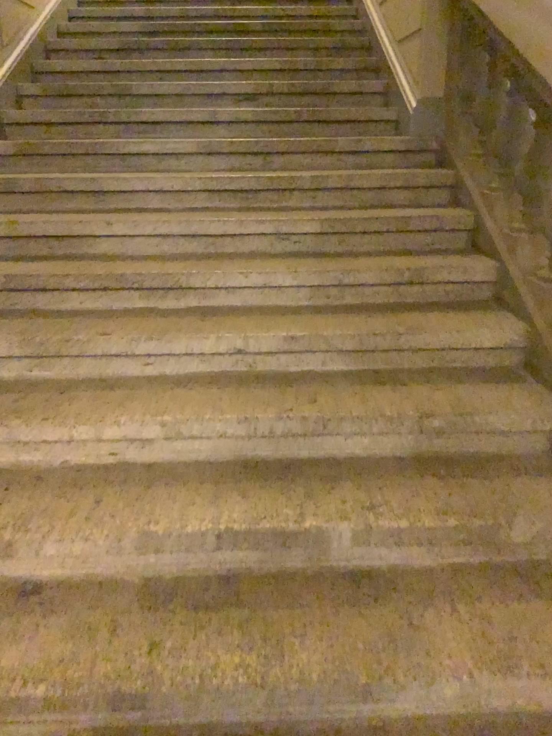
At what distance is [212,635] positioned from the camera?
143 cm

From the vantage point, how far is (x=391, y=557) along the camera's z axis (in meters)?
1.62

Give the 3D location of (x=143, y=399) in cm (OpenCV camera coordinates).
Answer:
(-42, 13, 196)

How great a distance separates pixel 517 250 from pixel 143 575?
1795 mm

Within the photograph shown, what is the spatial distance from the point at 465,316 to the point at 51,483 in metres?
1.49

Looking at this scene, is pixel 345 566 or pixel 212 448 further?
pixel 212 448

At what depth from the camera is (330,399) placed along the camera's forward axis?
193 cm

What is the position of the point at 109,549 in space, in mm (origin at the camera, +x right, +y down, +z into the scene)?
(-427, 488, 1573)

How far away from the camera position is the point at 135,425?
1845 mm

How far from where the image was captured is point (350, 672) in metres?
1.34

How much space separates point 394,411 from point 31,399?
1.15 metres

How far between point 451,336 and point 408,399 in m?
0.35

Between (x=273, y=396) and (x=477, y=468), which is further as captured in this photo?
(x=273, y=396)

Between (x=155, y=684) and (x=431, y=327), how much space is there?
1423 mm

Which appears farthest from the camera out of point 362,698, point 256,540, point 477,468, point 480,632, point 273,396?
point 273,396

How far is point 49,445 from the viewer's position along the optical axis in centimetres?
183

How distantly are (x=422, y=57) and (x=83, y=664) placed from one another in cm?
309

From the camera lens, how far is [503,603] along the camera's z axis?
5.01 feet

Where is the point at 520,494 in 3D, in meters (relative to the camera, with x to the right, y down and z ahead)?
(0.69, 0.38, 1.72)

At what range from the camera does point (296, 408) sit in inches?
74.8

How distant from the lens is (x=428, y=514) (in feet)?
5.35

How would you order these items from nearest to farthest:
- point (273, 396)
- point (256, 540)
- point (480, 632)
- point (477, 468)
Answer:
1. point (480, 632)
2. point (256, 540)
3. point (477, 468)
4. point (273, 396)

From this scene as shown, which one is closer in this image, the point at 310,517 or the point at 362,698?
the point at 362,698
